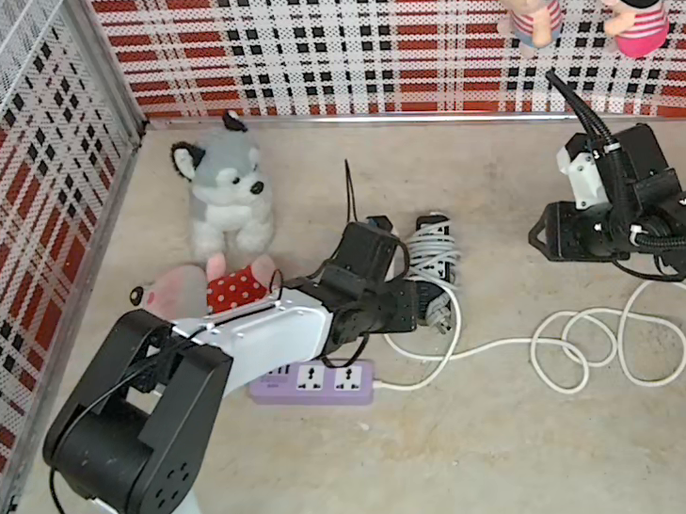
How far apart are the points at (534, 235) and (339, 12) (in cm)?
51.8
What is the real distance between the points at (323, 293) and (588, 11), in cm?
68.0
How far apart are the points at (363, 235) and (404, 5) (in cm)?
50.2
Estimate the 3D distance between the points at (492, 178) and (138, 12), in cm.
63.0
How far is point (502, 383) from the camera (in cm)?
93.2
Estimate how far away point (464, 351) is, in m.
0.945
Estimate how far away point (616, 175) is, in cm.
66.8
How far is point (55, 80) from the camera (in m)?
1.041
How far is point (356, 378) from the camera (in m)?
0.901
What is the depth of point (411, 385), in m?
0.918
